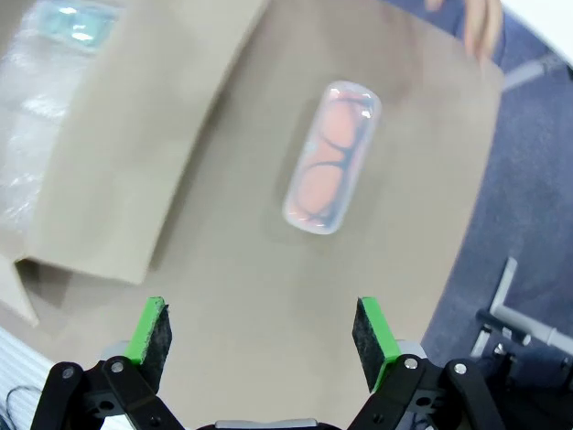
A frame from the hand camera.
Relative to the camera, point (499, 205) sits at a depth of 1.22 meters.
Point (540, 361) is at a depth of 1.26 meters.
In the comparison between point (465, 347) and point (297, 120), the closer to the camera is point (297, 120).
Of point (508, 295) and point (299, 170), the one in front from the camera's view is point (299, 170).
